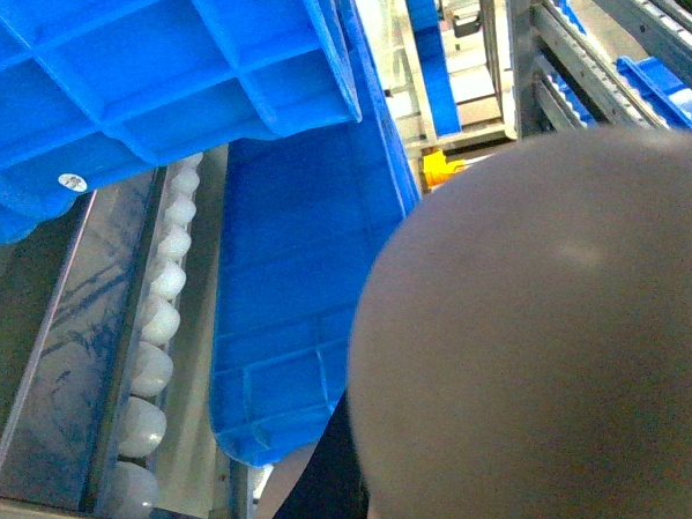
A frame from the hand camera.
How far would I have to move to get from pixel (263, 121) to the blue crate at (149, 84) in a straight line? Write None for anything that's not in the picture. 1.4 in.
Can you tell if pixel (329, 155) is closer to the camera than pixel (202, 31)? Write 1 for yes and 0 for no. 0
